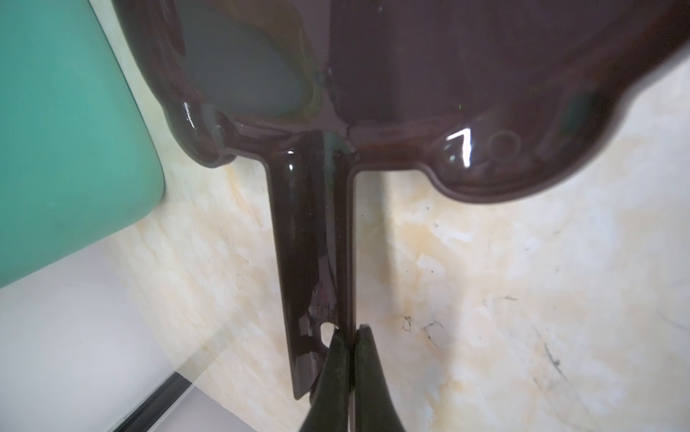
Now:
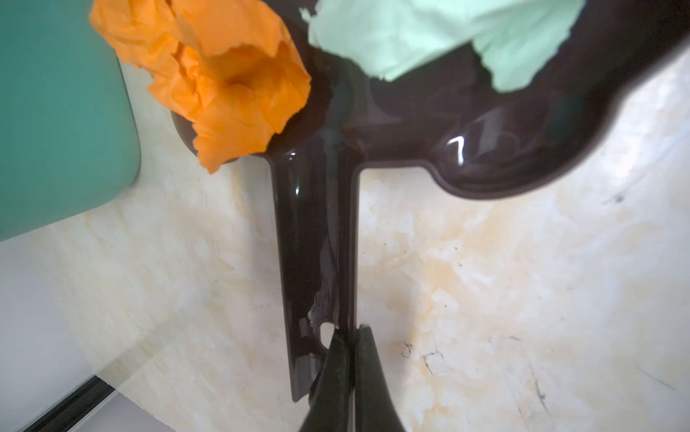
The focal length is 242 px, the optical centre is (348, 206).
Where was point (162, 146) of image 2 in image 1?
[175, 161]
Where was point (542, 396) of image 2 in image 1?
[556, 362]
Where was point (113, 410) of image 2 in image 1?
[192, 401]
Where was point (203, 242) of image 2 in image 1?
[221, 241]
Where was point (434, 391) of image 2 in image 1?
[443, 365]
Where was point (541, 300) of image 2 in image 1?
[528, 250]
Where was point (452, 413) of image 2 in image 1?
[466, 387]
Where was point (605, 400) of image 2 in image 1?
[631, 362]
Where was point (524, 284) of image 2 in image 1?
[506, 236]
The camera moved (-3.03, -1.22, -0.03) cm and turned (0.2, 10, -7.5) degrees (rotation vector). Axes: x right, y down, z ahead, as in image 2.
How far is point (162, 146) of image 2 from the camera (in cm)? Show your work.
Match in image 1: (175, 161)
Lens distortion: small
With the camera's turn undone = (175, 161) rotated by (-0.2, -10, 7.5) degrees = (111, 126)
Disparity in x = 111 - 162 = -51 px
Pixels from centre = 111 - 348 = -237 px
Depth = (focal length * move right - pixels from centre * move ahead) / disparity = (242 * (-3.03) - (-237) * (-0.03)) / (-51) = (-733.26 - 7.11) / (-51) = -740.37 / (-51) = 14.5 cm
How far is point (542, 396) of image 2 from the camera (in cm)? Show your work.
Match in image 1: (556, 362)
Lens distortion: small, but non-square pixels can throw off triangulation
Depth by eye: about 10.8 cm
